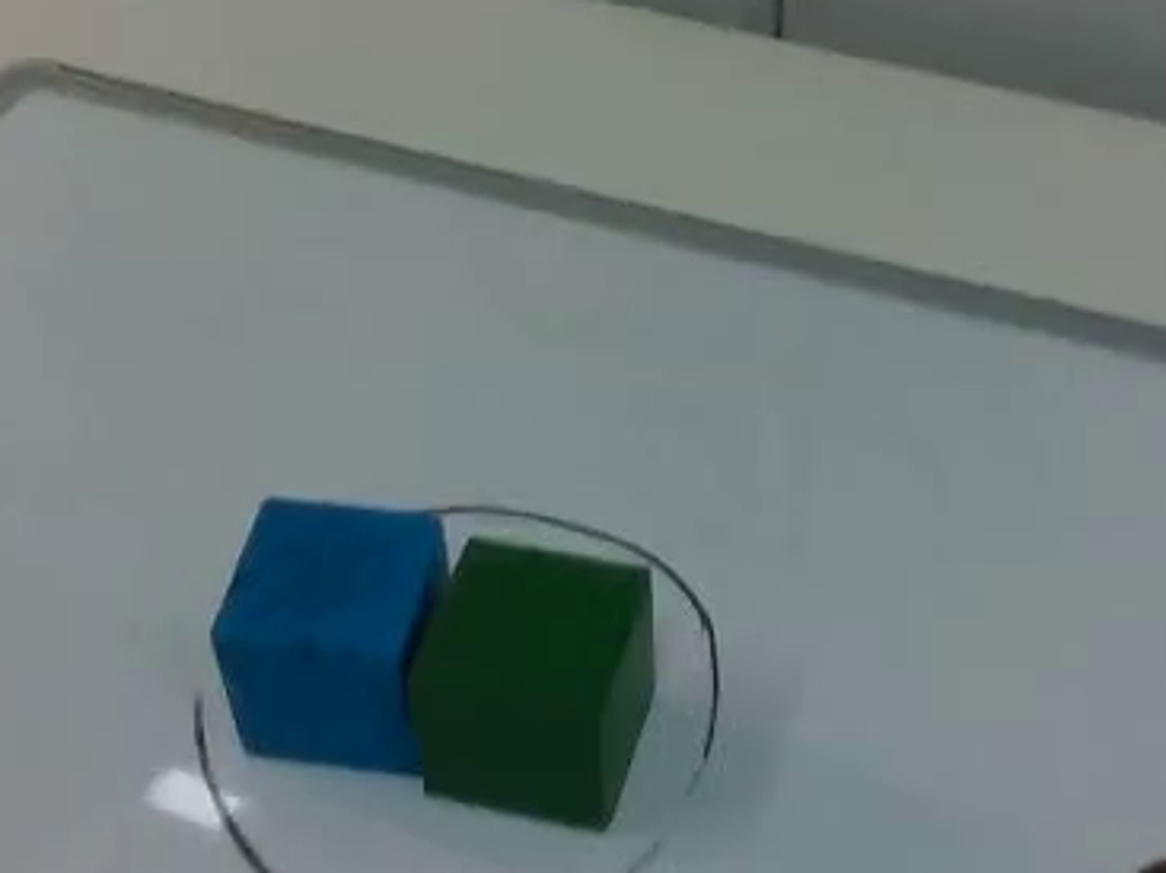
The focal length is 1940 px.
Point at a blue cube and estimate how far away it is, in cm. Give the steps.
Location: (329, 635)
Edges: (307, 764), (341, 505)
Span in the image = √((341 - 307)² + (764 - 505)²) = 261 px
Real span ≈ 6.7 cm
Depth = focal length · real span / span in the image = 1940 · 6.7 / 261 = 49.8 cm
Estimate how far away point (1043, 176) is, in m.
0.68
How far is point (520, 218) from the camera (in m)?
0.67
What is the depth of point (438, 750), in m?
0.48
